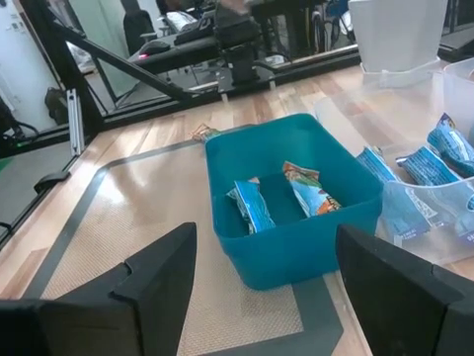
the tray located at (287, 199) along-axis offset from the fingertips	230 millimeters.
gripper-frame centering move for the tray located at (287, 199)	Right 46 millimeters, down 90 millimeters.
